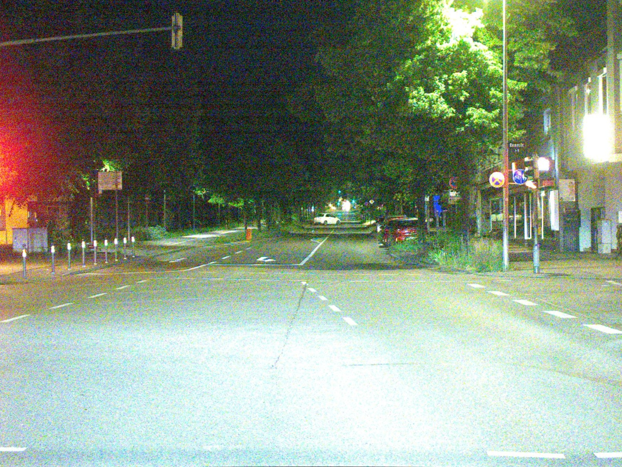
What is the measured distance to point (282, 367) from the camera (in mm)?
13240

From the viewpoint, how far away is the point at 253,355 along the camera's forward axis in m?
14.5

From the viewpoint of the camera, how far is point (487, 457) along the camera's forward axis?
27.7 ft

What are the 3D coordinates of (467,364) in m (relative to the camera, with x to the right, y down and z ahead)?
(1.61, 1.33, 13.66)

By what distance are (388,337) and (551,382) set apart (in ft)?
15.3

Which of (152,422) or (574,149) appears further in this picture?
(574,149)

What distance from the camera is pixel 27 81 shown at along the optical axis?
196 feet

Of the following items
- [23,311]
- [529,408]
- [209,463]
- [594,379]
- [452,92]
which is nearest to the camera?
[209,463]

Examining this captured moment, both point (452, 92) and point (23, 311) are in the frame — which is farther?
point (452, 92)

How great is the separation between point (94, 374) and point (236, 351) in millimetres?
2528

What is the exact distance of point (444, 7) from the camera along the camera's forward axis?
3755 cm

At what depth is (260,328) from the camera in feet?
60.0

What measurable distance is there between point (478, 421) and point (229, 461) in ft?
8.26

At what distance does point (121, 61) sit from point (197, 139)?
1133 cm

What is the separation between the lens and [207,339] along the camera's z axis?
53.9ft

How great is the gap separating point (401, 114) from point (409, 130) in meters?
0.56

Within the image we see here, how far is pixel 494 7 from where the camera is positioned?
40.0m

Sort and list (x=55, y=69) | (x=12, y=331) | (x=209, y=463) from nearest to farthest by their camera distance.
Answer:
(x=209, y=463), (x=12, y=331), (x=55, y=69)

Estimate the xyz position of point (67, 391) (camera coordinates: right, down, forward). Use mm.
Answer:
(-2106, 1354, 11489)

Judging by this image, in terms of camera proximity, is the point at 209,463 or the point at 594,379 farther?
the point at 594,379

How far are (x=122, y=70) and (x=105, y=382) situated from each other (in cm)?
4700

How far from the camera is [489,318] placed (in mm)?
20454

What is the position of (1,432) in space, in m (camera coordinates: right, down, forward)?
(-2.19, 1.40, 9.42)
